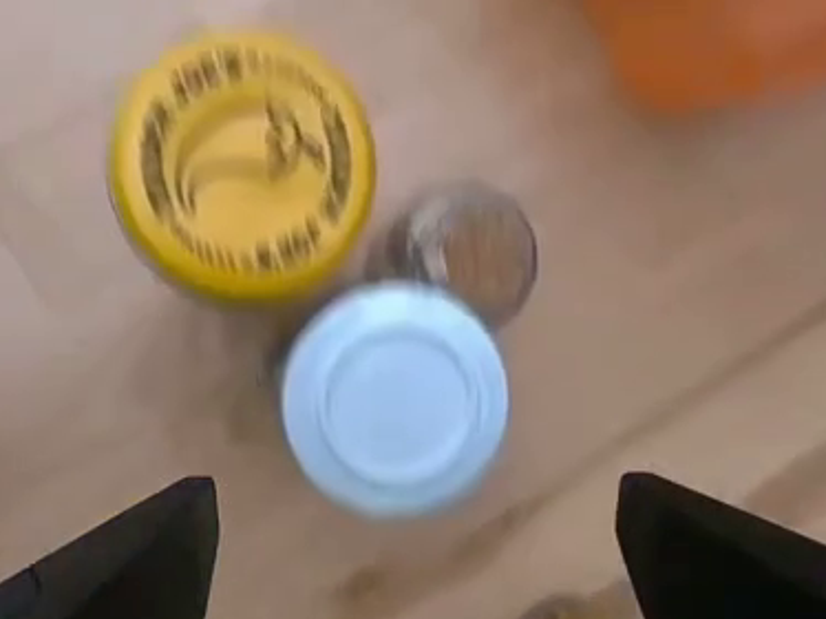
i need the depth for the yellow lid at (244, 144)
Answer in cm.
12.6 centimeters
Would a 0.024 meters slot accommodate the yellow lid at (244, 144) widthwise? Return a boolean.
False
